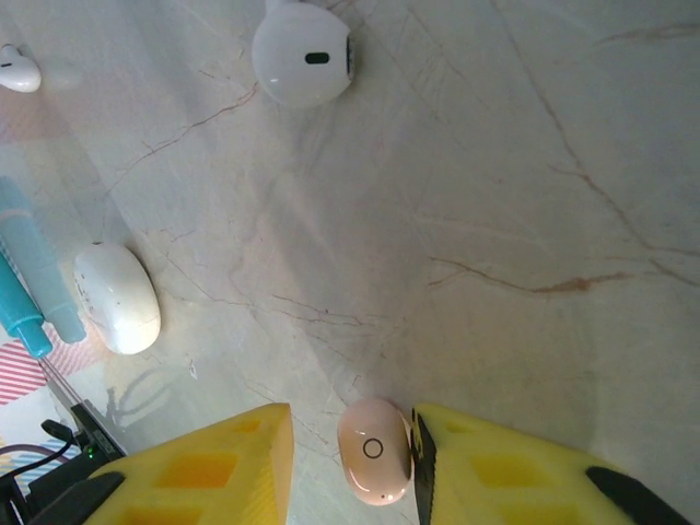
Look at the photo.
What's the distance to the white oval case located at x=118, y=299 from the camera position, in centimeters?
16.4 centimeters
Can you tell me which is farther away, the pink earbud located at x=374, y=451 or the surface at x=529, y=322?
the pink earbud located at x=374, y=451
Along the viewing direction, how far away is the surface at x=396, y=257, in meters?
0.081 meters
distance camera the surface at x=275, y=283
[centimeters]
11.3 centimeters
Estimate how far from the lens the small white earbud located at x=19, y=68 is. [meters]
0.177 meters
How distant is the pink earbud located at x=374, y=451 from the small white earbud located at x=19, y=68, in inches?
8.1 inches
